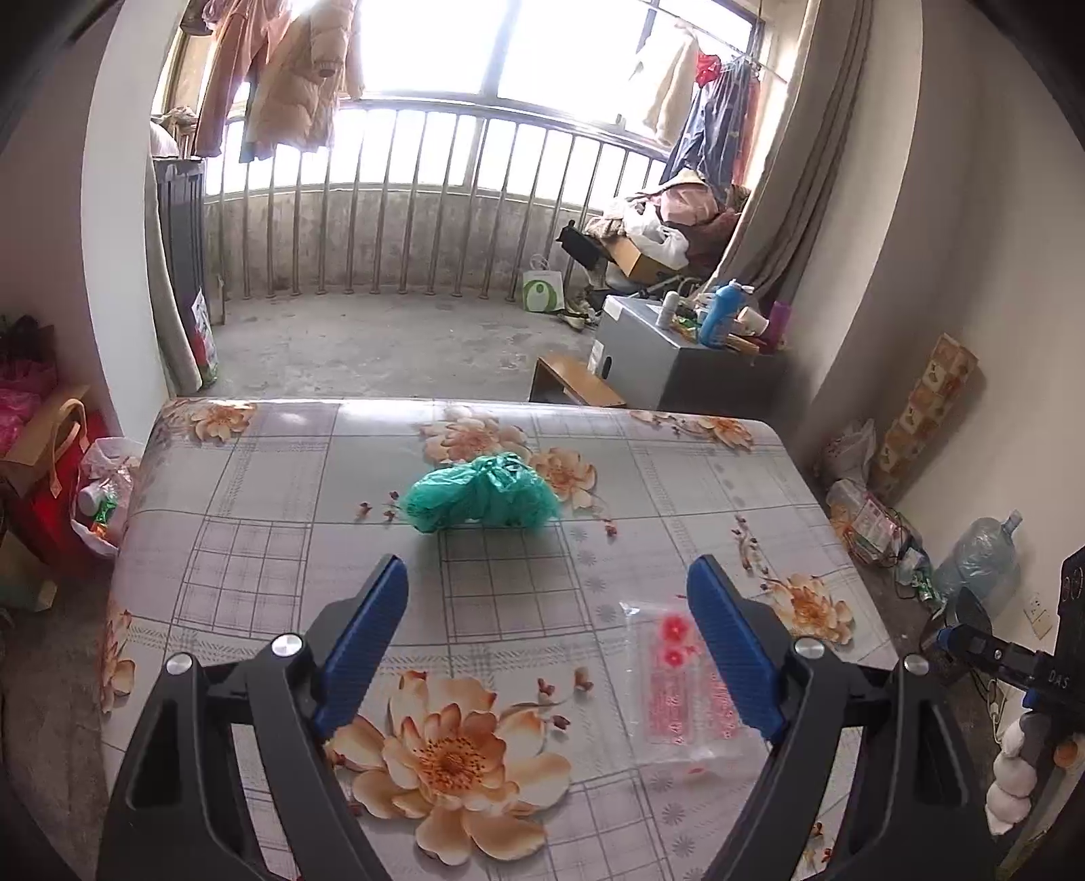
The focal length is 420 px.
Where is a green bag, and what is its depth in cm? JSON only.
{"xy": [495, 490], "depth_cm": 29.3}
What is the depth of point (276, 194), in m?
1.456
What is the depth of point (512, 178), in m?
1.786
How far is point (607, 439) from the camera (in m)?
0.439
